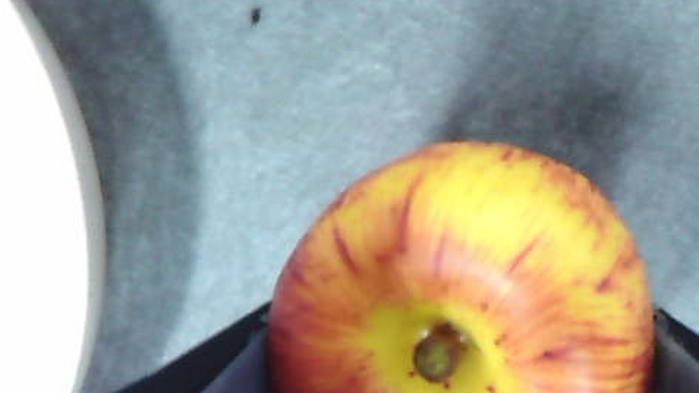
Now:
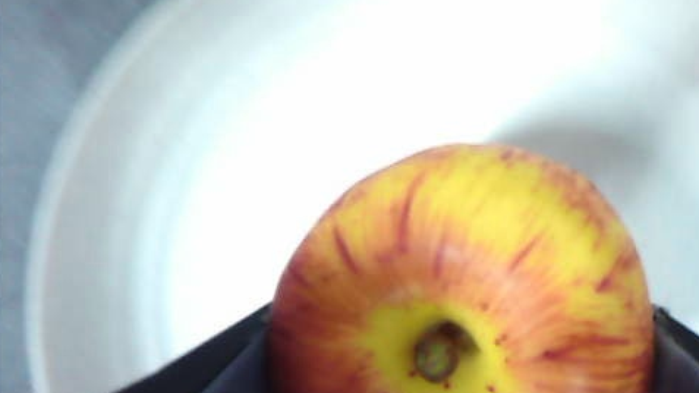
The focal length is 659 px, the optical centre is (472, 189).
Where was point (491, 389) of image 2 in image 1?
moved
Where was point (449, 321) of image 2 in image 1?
moved
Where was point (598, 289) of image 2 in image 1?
moved
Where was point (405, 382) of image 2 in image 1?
moved
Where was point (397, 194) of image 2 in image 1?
moved
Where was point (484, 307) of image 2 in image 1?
moved
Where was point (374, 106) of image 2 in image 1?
out of view
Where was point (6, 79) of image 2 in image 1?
out of view
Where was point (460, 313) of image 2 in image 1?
moved
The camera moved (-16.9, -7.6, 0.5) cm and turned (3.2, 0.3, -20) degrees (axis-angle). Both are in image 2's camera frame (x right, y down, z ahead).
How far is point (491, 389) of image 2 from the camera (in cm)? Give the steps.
Match in image 1: it moved, so can't triangulate
Depth by eye ~ 10.3 cm
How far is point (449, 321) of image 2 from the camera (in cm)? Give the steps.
Match in image 1: it moved, so can't triangulate
Depth by eye ~ 10.7 cm
